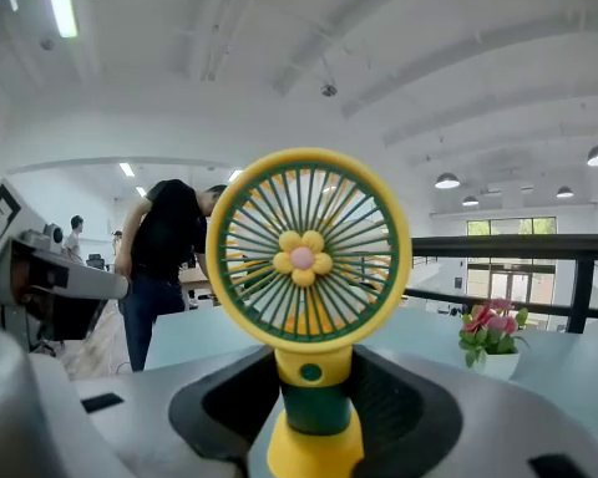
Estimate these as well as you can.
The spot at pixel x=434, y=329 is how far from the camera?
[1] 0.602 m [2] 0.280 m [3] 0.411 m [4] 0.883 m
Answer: 3
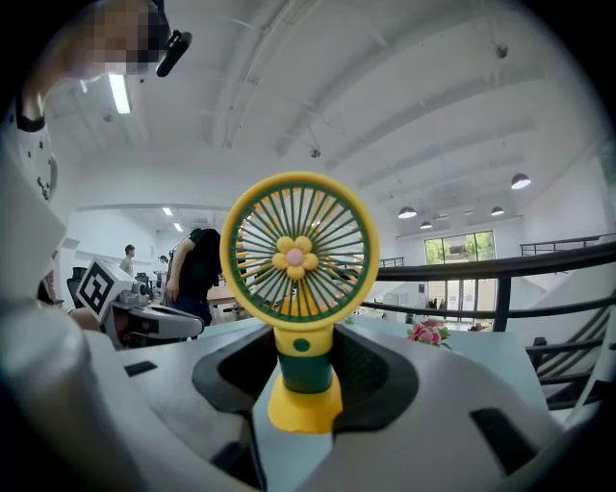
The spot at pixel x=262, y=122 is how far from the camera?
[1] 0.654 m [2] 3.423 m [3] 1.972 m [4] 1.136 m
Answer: 3
